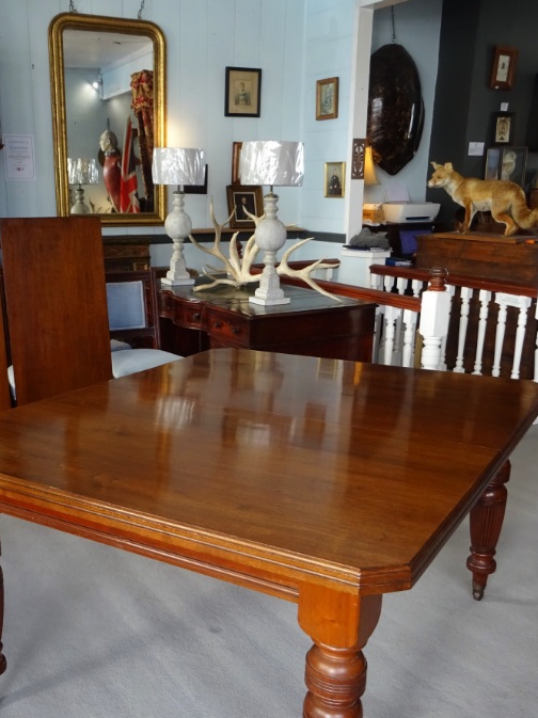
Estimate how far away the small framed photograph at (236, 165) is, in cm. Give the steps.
Edge pixels: (237, 141), (235, 184)
Physical span ≈ 31.9 cm
Span in the image = √((237 − 235)² + (184 − 141)²) = 43 px
Focal length ≈ 740 px
Depth = focal length × physical span / span in the image = 740 × 31.9 / 43 = 549.0 cm
